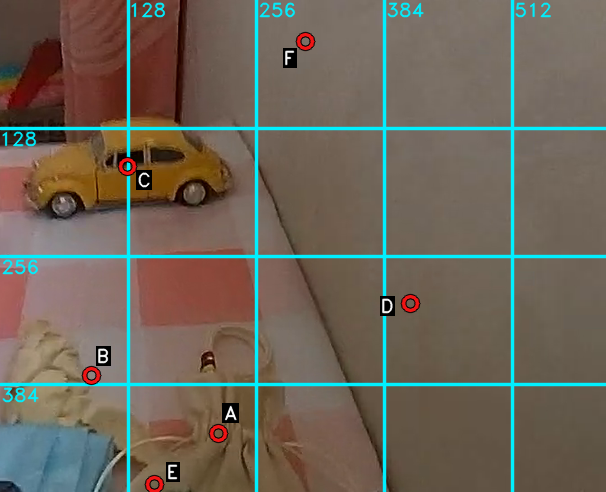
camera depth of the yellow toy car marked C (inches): 14.4
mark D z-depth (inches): 9.1
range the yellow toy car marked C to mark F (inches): 4.7
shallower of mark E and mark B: mark E
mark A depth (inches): 8.4
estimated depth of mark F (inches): 13.3
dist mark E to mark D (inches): 4.1
